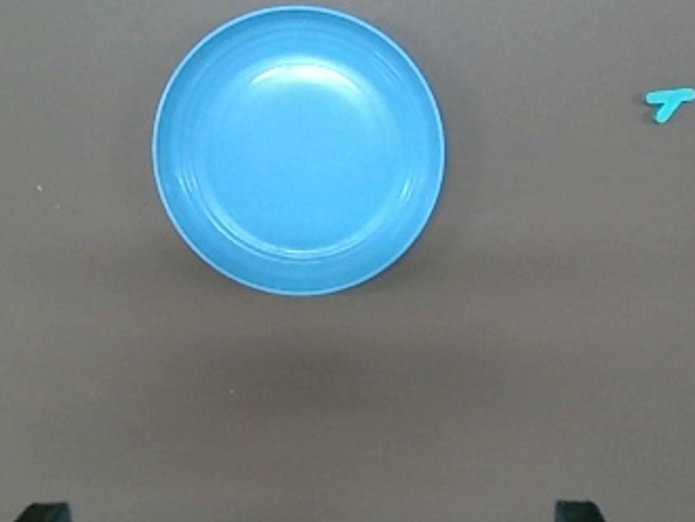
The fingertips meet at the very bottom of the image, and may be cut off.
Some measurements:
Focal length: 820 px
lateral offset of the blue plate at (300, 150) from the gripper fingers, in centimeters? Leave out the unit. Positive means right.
-3.7
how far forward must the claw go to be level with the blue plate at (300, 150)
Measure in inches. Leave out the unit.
16.3
